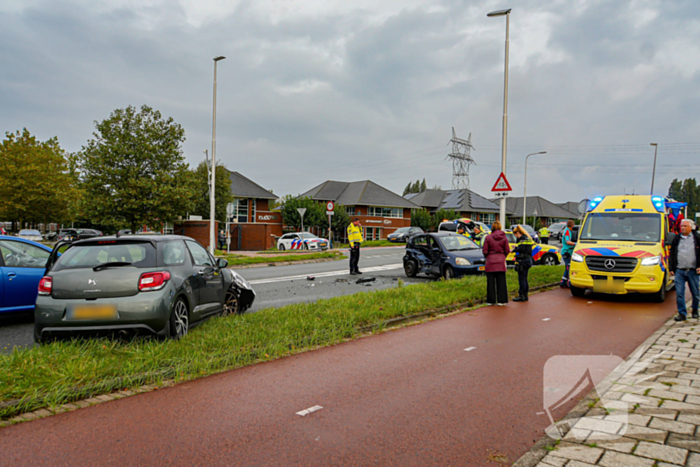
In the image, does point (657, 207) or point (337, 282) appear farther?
point (337, 282)

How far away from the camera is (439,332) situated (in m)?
7.56

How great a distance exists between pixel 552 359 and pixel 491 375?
1119 mm

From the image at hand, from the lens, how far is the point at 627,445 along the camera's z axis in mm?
3457

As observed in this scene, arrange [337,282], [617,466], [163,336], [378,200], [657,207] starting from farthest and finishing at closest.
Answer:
[378,200] → [337,282] → [657,207] → [163,336] → [617,466]

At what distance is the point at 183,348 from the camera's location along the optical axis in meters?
5.75

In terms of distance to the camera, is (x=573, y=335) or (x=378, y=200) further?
(x=378, y=200)

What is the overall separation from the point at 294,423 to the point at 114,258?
3.48m

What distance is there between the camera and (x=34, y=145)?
40938 mm

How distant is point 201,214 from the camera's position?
53.8 m

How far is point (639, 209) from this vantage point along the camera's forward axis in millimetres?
11547

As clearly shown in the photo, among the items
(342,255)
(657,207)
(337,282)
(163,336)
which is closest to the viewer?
(163,336)

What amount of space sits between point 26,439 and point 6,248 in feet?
16.4

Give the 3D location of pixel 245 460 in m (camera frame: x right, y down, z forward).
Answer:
(-0.70, 1.52, 3.33)

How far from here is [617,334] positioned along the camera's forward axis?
7.39 meters

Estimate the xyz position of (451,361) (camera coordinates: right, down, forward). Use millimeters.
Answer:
(1199, 1512, 5871)

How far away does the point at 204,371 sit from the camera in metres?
5.24

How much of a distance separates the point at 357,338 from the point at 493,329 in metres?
2.25

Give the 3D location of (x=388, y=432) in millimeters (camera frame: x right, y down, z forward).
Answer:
(293, 1516, 3787)

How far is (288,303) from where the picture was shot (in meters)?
10.0

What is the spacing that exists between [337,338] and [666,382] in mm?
3814

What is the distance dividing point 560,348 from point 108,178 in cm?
2431

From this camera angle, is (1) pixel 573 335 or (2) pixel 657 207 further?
(2) pixel 657 207
